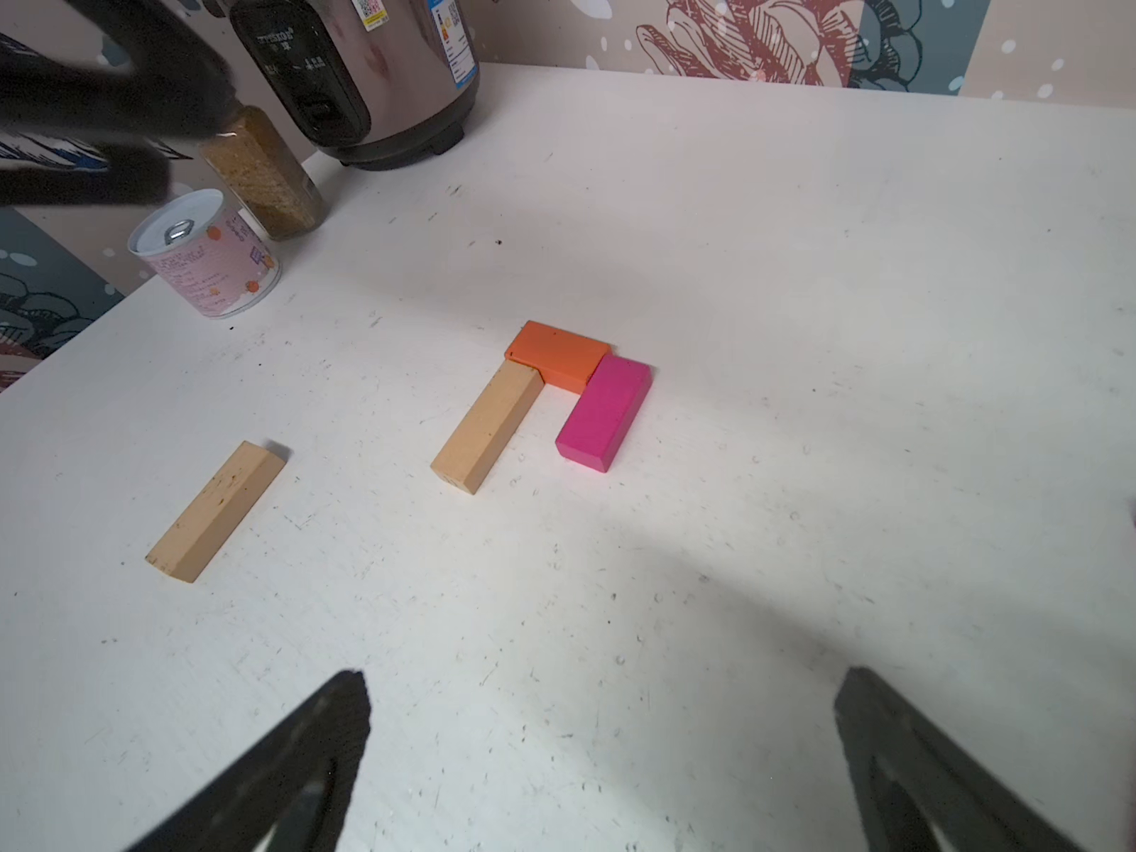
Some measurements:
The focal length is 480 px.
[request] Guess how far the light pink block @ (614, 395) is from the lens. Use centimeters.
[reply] 25.8 cm
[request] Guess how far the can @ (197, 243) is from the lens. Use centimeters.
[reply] 35.4 cm
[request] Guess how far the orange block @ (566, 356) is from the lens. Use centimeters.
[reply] 28.0 cm
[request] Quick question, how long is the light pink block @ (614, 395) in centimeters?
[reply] 6.2 cm
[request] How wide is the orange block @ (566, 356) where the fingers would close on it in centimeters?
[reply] 3.2 cm
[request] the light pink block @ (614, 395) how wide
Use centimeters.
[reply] 3.1 cm
